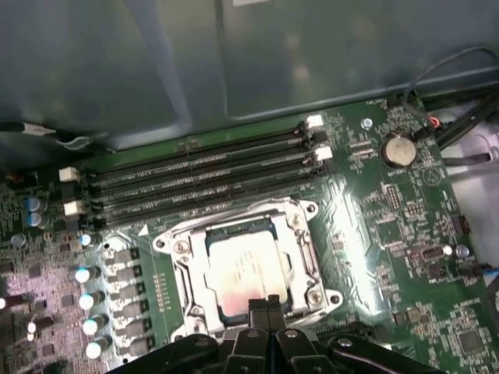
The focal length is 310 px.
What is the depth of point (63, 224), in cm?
18.6
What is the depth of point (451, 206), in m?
0.199
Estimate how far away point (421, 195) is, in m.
0.199
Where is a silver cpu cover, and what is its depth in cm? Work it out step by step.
Location: (236, 256)
Opposite edges: (176, 283), (315, 255)
Apparent size = sqrt((315 - 176)**2 + (283 - 255)**2) = 142 px
Physical size ~ 8.3 cm
Distance = focal length * physical size / apparent size = 310 * 8.3 / 142 = 18.1 cm
